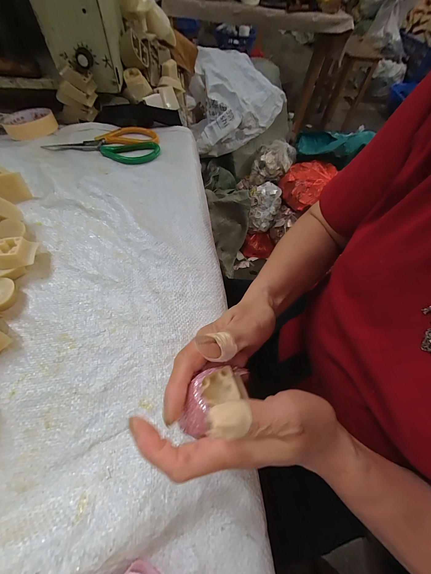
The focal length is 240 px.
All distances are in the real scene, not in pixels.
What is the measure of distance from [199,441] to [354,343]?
6.79 inches

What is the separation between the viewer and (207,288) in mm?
300

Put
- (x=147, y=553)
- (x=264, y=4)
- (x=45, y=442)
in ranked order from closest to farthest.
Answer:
1. (x=147, y=553)
2. (x=45, y=442)
3. (x=264, y=4)

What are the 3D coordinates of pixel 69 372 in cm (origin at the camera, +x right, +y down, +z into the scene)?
(-14.7, 8.6, 24.0)

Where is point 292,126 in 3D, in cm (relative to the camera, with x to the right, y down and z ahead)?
(49.5, -102.9, 153.1)

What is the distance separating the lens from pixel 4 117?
1.499 feet

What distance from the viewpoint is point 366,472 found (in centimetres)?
15.9

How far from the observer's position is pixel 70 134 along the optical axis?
43.3 cm

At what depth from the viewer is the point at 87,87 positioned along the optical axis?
42.3 cm

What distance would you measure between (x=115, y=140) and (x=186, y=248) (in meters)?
0.279

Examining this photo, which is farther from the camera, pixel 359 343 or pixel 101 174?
pixel 101 174

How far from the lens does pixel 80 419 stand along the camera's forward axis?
8.64 inches

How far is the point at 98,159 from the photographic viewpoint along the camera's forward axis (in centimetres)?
41.2

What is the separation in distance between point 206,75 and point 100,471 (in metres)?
1.346

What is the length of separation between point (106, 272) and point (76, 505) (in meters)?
0.222

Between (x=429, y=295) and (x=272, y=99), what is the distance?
125.1cm

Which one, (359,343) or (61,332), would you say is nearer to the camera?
(359,343)

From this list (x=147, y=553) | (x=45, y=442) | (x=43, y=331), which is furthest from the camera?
(x=43, y=331)

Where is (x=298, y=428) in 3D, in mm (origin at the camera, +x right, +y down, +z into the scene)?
(47, 81, 137)

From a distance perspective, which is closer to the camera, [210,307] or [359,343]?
[359,343]

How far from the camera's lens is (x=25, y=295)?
0.916 feet

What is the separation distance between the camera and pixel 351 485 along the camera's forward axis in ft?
0.522

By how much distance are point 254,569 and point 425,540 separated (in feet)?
0.392
